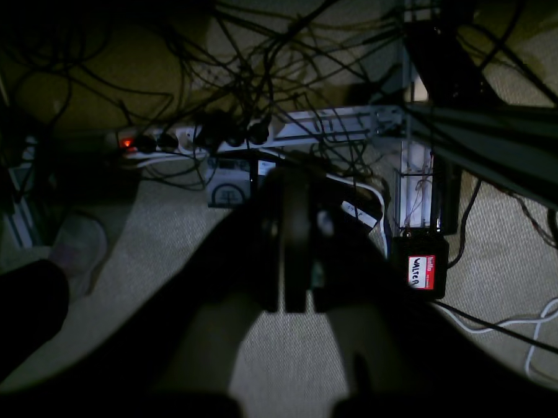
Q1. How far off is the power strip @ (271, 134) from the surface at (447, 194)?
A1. Around 33.1 centimeters

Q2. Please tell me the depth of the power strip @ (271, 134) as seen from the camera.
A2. Around 60.7 centimeters

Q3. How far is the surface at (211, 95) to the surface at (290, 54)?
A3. Around 16.3 centimeters

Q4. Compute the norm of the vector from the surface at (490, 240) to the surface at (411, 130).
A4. Around 36.9 centimeters

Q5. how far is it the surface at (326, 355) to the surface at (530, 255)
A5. Around 51.1 centimeters

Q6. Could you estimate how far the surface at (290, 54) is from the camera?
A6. Around 60.1 centimeters

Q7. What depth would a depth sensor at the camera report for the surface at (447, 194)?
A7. Around 58.6 centimeters

